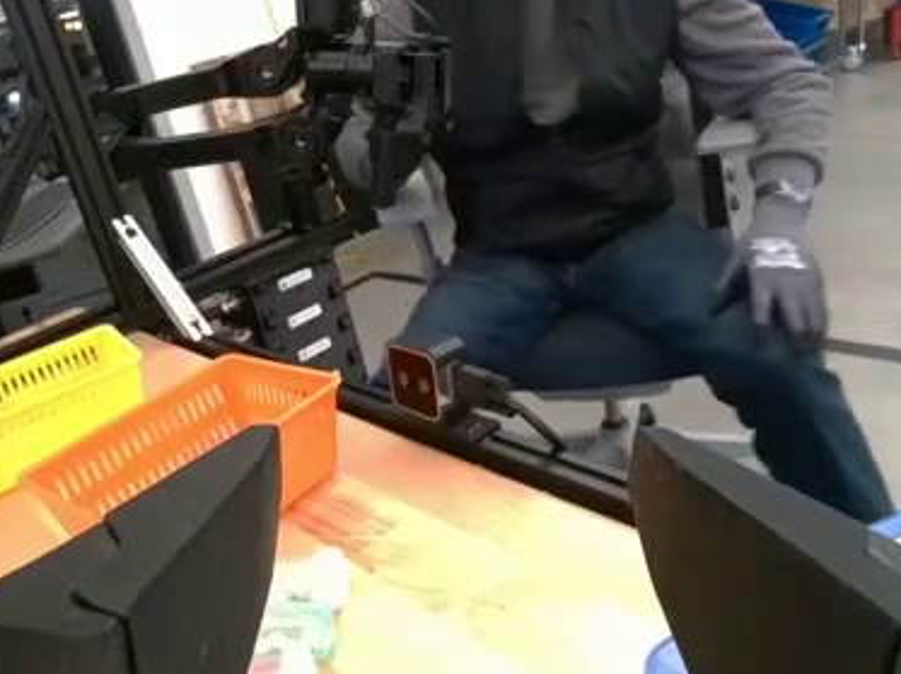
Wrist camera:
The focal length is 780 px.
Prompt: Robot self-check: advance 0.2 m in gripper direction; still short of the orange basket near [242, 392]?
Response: Yep.

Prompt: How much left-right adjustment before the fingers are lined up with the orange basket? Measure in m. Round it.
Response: 0.10 m left or so.

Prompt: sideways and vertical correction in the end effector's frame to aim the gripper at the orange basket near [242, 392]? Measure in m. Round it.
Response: Shift 0.10 m left and 0.16 m down.

